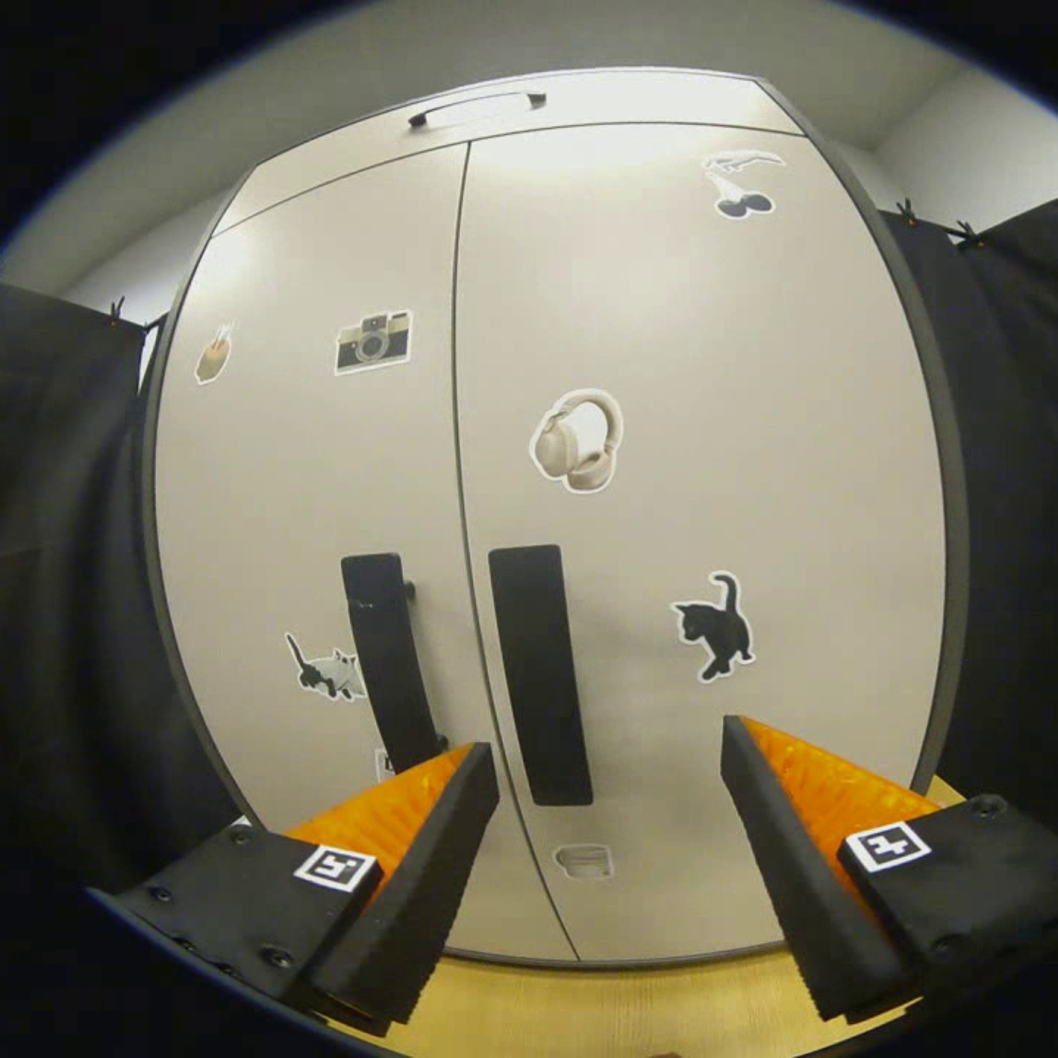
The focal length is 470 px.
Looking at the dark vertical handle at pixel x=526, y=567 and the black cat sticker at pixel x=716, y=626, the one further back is the black cat sticker.
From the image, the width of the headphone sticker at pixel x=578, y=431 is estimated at four centimetres.
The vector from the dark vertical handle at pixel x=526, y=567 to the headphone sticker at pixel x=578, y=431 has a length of eight centimetres.
